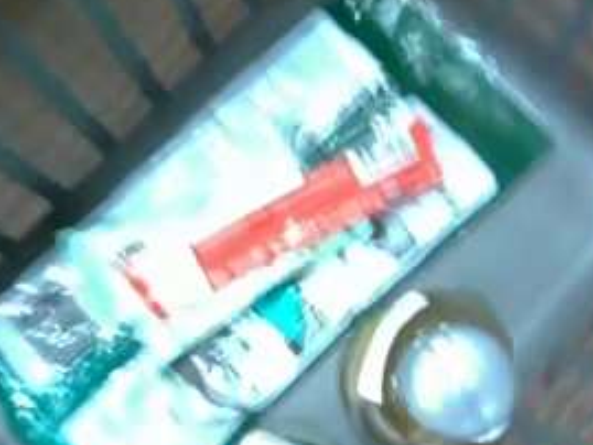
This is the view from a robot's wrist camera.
Between the spot at pixel (212, 34) and the spot at pixel (516, 179), how far is it in millimeters? Tell me briefly. It comes to 167 millimeters.
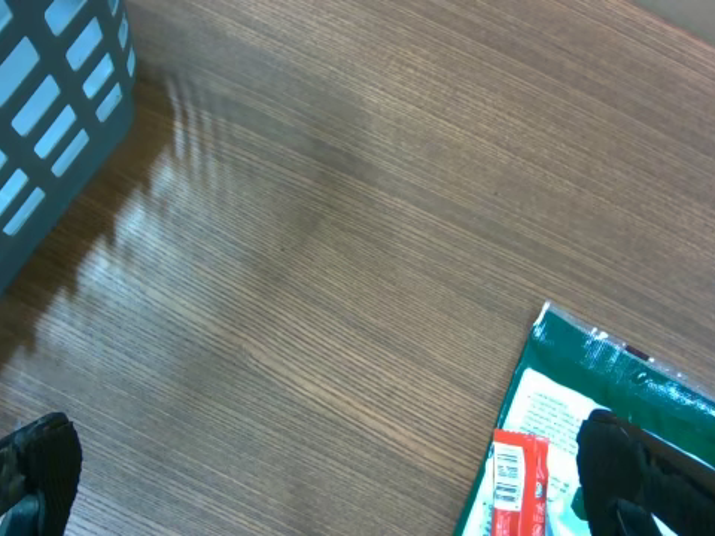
Between the spot at pixel (395, 253) and the spot at pixel (261, 24), how far is it in millimeters? Tell me briefly. It comes to 187 millimeters.
